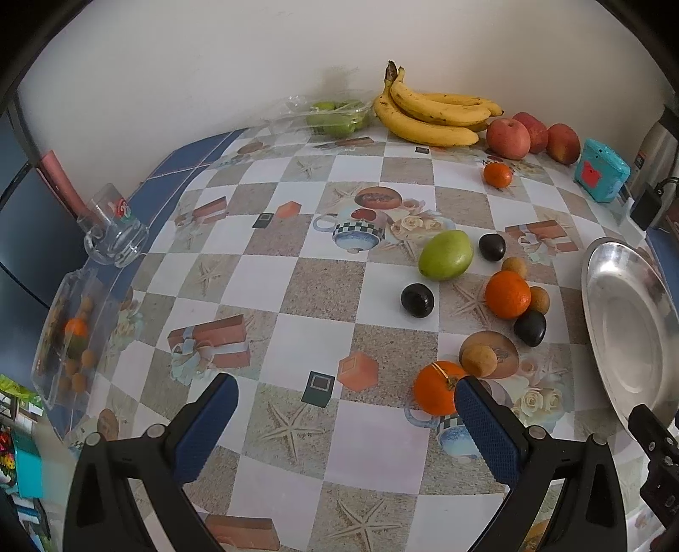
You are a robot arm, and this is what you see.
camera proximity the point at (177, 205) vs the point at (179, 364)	the point at (179, 364)
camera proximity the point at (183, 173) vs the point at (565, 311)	the point at (565, 311)
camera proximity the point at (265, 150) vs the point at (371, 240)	the point at (371, 240)
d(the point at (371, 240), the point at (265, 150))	29 cm
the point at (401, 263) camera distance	23 cm
